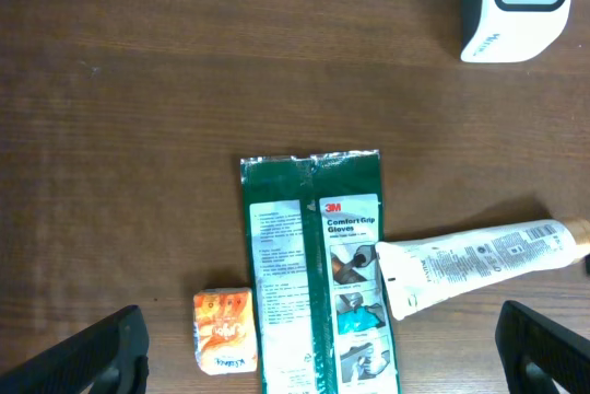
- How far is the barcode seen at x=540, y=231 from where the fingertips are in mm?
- 338 millimeters
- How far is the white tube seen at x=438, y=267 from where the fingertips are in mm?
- 281 millimeters
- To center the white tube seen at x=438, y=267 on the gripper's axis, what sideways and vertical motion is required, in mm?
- right by 113 millimeters, then down by 144 millimeters
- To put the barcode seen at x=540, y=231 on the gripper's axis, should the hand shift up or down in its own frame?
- down
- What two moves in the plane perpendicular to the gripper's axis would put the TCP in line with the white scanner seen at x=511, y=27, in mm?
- right by 179 millimeters, then up by 70 millimeters
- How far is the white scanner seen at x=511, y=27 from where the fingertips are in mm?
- 360 millimeters
